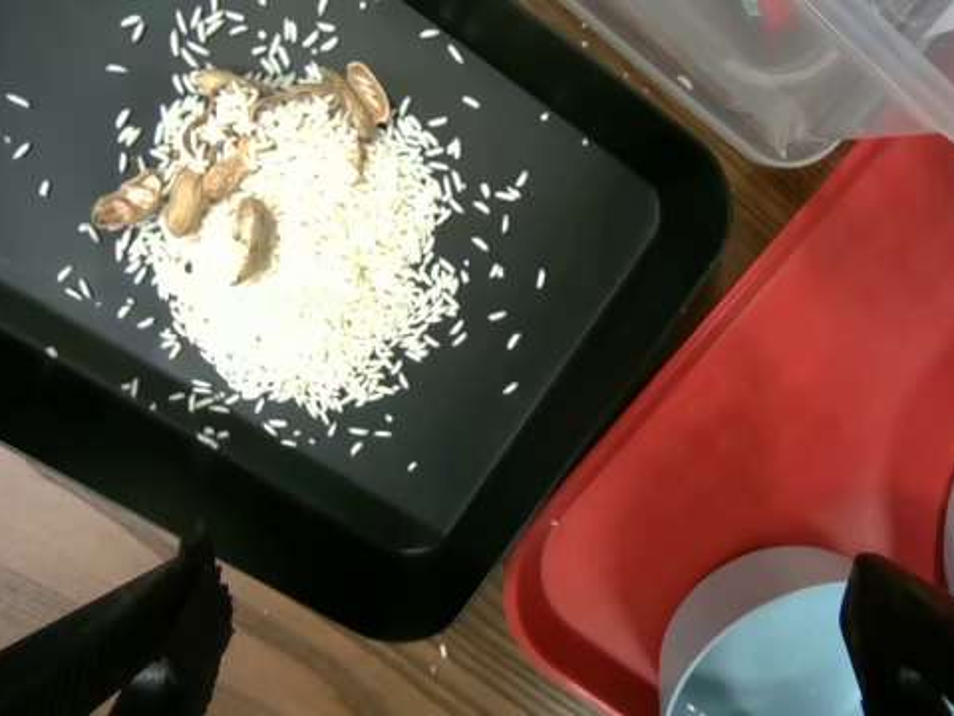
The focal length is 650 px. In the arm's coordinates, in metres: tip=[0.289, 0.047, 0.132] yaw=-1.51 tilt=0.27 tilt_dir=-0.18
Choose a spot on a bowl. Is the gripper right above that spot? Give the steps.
Bowl: at (754, 659)
Going straight down, the gripper lands at: (507, 377)
Error right in the image ≈ 0.103 m
Error up in the image ≈ -0.120 m
Image right, in the arm's axes = (cos(yaw), sin(yaw)) = (cos(-1.51), sin(-1.51)) = (0.061, -0.998)
Image up, in the arm's axes = (-sin(yaw), cos(yaw)) = (0.998, 0.061)
Move = error right × image right + error up × image up = 0.103 × (0.061, -0.998) + (-0.120) × (0.998, 0.061) = (-0.113, -0.110) m
New position = tip + move = (0.289, 0.047) + (-0.113, -0.110) = (0.176, -0.063) m
Length of the move = √((-0.113)² + (-0.110)²) = 0.158 m
Lined up (within 0.02 m)? 0.158 ≥ 0.02, so no
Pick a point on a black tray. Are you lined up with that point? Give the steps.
Black tray: at (364, 536)
Going straight down, the gripper lands at: (507, 377)
Error right in the image ≈ -0.054 m
Error up in the image ≈ -0.062 m
Image right, in the arm's axes = (cos(yaw), sin(yaw)) = (cos(-1.51), sin(-1.51)) = (0.061, -0.998)
Image up, in the arm's axes = (-sin(yaw), cos(yaw)) = (0.998, 0.061)
Move = error right × image right + error up × image up = -0.054 × (0.061, -0.998) + (-0.062) × (0.998, 0.061) = (-0.065, 0.050) m
New position = tip + move = (0.289, 0.047) + (-0.065, 0.050) = (0.224, 0.097) m
Length of the move = √((-0.065)² + 0.050²) = 0.082 m
Lined up (within 0.02 m)? 0.082 ≥ 0.02, so no
